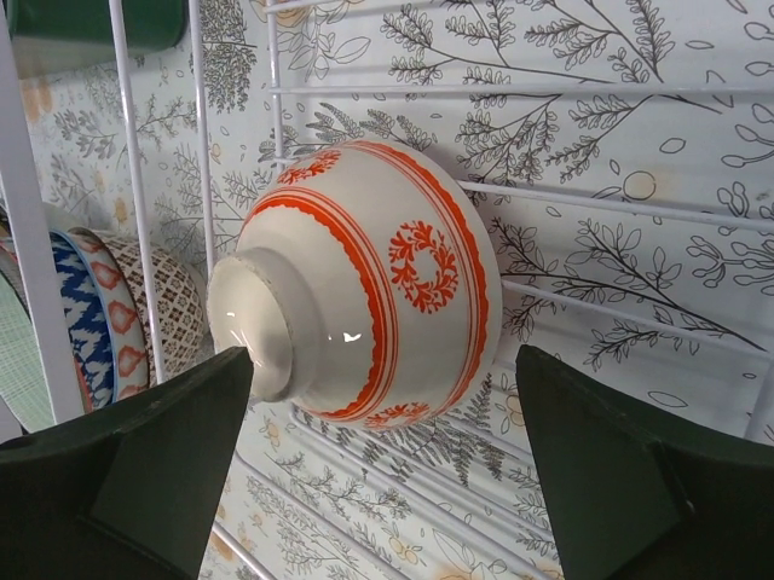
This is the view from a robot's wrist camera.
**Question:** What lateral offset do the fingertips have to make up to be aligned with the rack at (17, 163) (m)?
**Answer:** left 0.120

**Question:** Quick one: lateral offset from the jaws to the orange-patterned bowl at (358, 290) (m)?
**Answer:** left 0.007

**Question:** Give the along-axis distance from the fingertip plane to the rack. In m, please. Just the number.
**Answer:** 0.050

